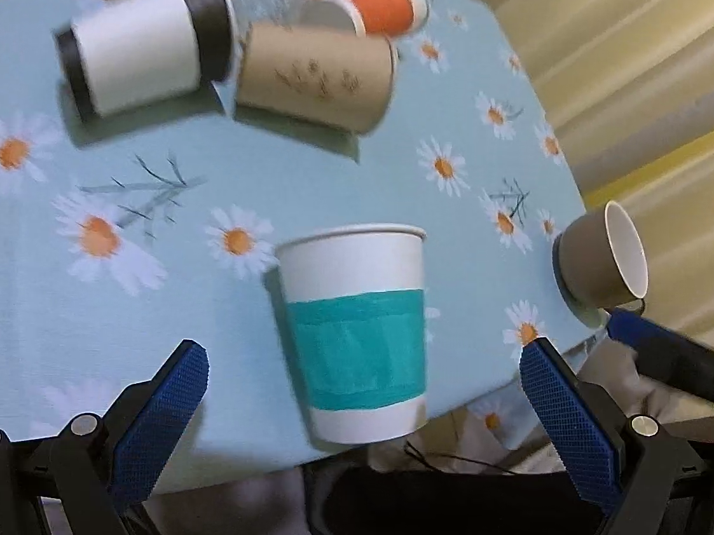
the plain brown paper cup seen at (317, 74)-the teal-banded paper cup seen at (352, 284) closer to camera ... the teal-banded paper cup
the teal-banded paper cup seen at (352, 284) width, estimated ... 6 cm
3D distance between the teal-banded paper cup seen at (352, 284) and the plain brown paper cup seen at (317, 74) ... 12 cm
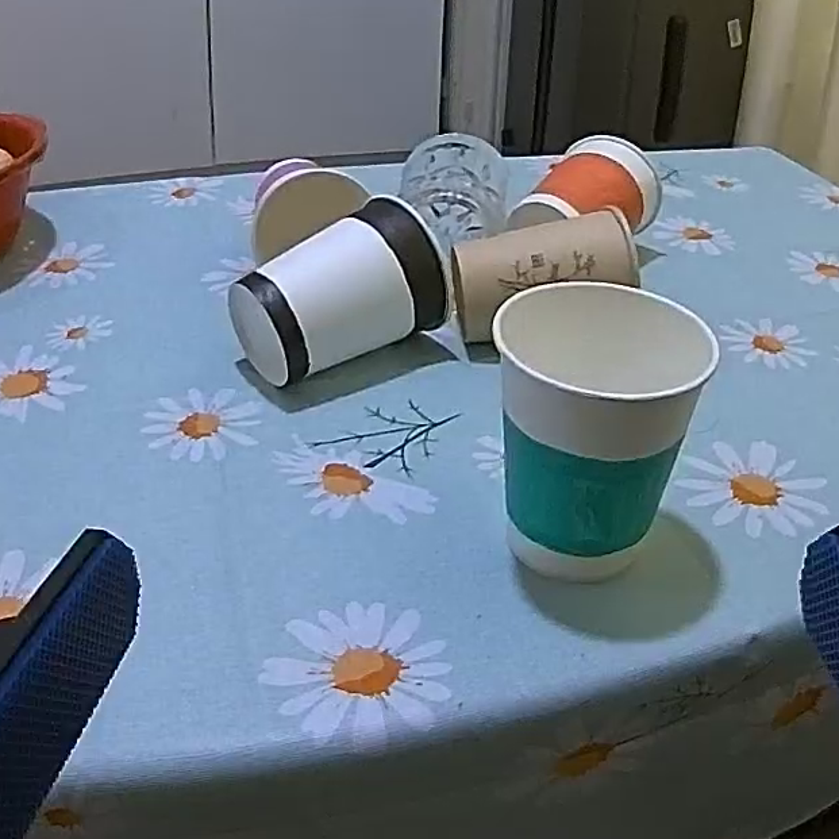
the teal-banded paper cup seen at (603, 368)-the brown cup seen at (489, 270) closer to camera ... the teal-banded paper cup
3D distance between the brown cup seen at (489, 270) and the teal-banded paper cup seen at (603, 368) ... 12 cm
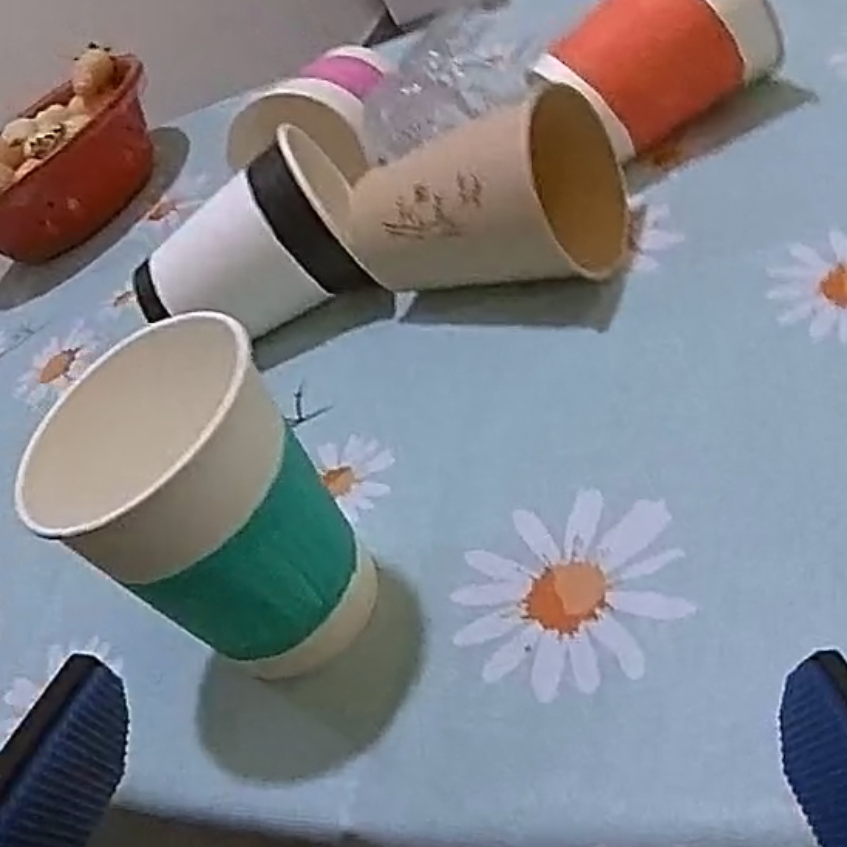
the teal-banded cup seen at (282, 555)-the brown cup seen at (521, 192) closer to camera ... the teal-banded cup
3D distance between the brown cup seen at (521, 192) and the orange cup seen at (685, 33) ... 11 cm
